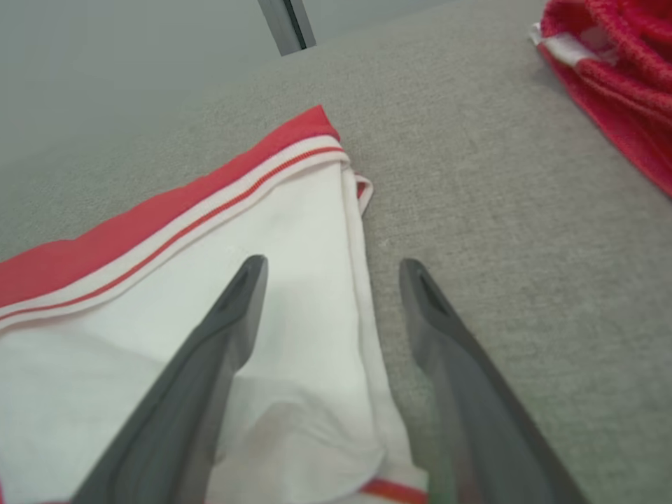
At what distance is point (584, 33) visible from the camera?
0.139 m

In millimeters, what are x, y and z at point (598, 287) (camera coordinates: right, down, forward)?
(76, 10, 99)

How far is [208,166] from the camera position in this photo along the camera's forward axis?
20.1 centimetres

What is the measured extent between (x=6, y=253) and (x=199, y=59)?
49.7 centimetres

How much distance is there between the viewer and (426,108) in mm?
172

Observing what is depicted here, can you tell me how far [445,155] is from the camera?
5.79 inches

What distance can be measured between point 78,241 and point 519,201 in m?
0.222

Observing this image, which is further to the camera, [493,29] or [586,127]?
[493,29]

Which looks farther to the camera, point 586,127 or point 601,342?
point 586,127

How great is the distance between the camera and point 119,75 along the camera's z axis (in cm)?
60.0

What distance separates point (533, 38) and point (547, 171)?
0.105 m

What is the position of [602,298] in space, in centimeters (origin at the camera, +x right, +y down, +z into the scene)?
(7.6, 1.3, 9.7)

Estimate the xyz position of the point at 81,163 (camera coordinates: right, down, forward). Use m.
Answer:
(-0.207, -0.072, 0.275)

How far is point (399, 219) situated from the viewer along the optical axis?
13.3 centimetres

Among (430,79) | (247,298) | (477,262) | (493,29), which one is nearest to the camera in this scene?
(247,298)

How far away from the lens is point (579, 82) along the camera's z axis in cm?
14.3

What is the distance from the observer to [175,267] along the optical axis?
145 millimetres

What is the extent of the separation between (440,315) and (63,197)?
10.84 inches

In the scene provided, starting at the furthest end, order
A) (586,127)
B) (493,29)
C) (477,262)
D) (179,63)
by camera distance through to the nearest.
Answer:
(179,63) → (493,29) → (586,127) → (477,262)

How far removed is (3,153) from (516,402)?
1030 mm

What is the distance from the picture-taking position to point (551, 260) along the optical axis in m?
0.107

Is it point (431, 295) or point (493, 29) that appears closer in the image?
point (431, 295)
